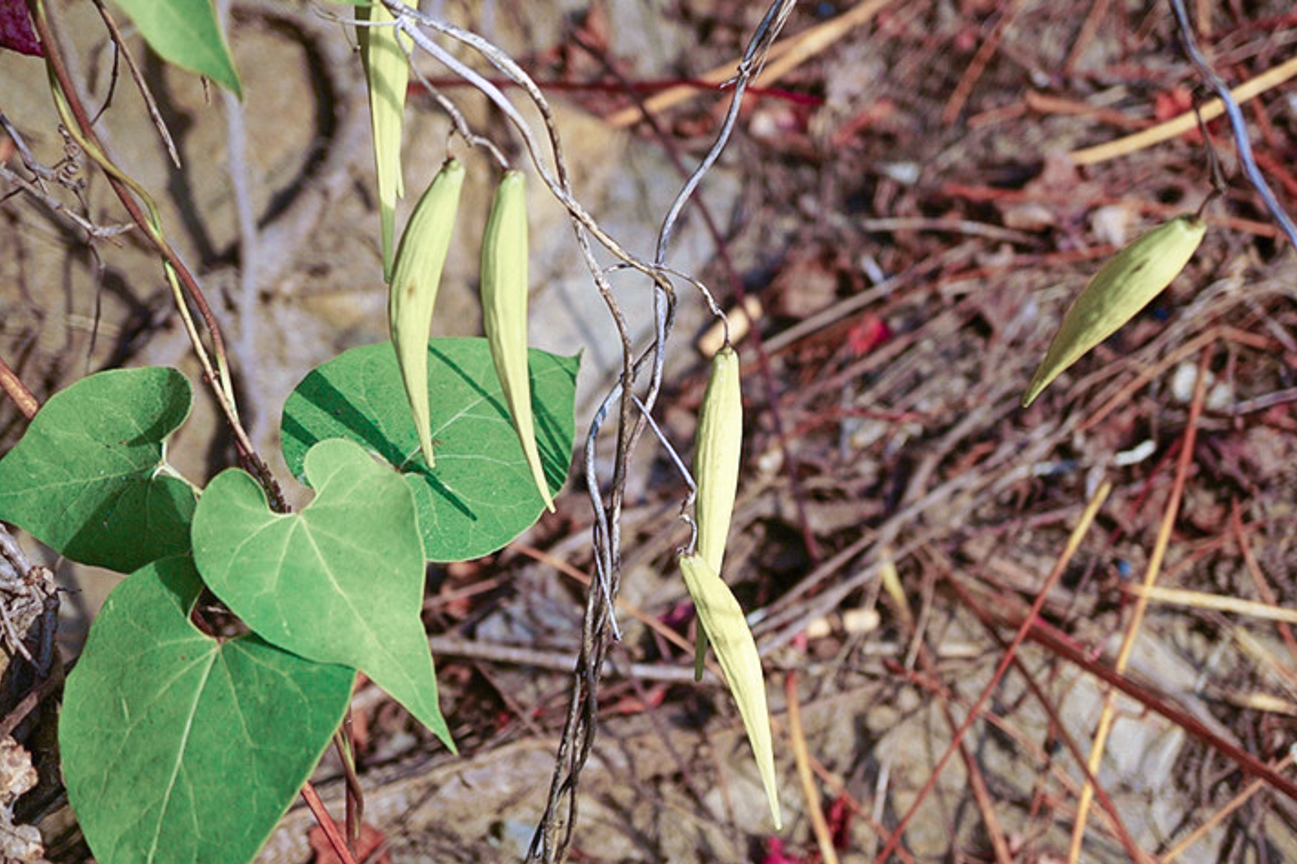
teleop here, will the bright green foliage at (328, 570) fit between the pads at 2 centimetres open?
A) No
B) Yes
Answer: A
what's the real distance the bright green foliage at (328, 570) to the pale yellow pod at (510, 313)
A) 3.4 centimetres
B) 7.0 centimetres
C) 1.6 centimetres
D) 14.4 centimetres
Answer: B
What is the real-world size of the bright green foliage at (328, 570) at its longest?
A) 1.8 centimetres
B) 3.5 centimetres
C) 6.8 centimetres
D) 0.9 centimetres
Answer: C
Between the pale yellow pod at (510, 313) and the bright green foliage at (328, 570), what's closest to the camera?
A) the pale yellow pod
B) the bright green foliage
Answer: A
From the image, estimate how long the pale yellow pod at (510, 313) really is.
A) 5.5 centimetres
B) 3.0 centimetres
Answer: A
